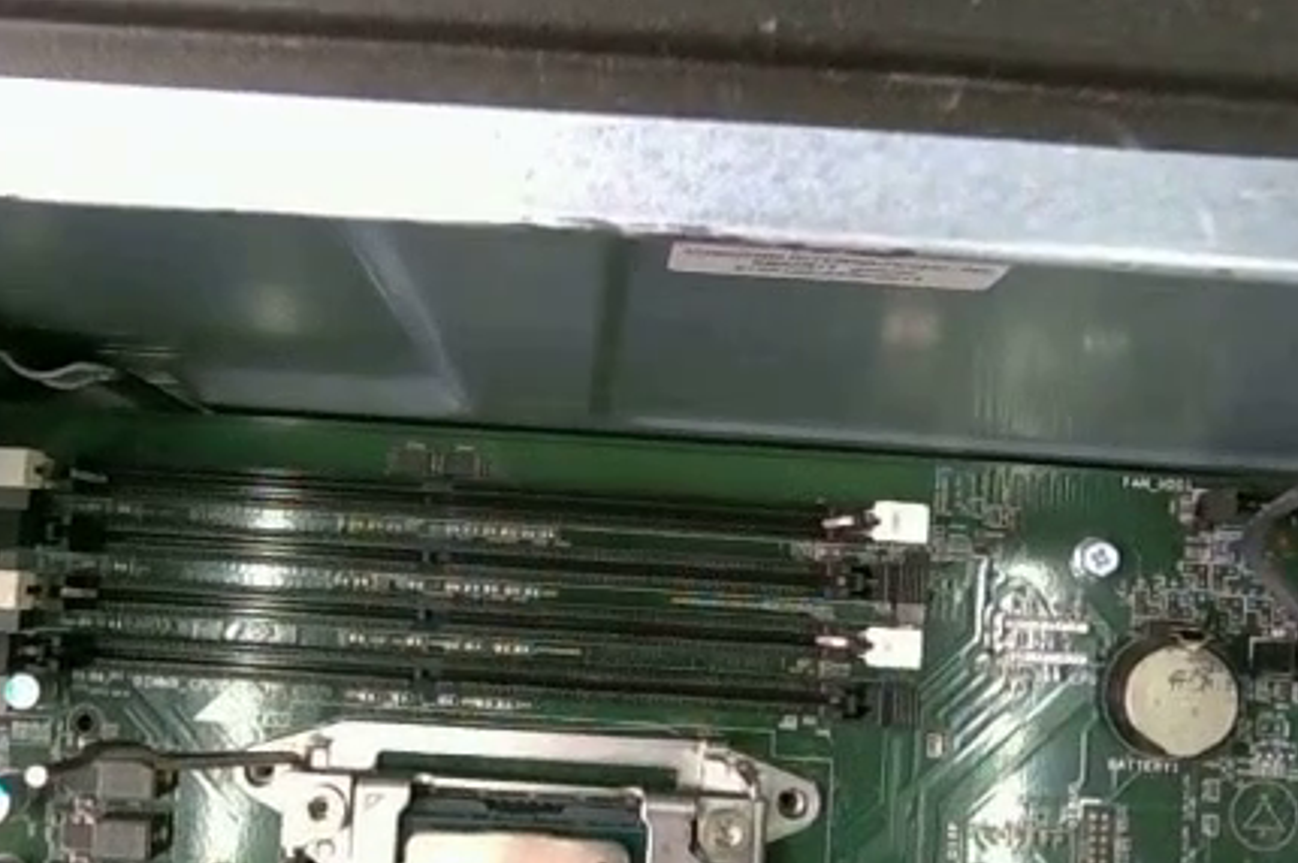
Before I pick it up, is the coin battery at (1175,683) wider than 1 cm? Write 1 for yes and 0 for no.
1
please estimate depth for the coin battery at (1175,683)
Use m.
0.21 m
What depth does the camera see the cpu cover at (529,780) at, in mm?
208 mm
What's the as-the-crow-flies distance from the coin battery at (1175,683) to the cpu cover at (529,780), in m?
0.11 m
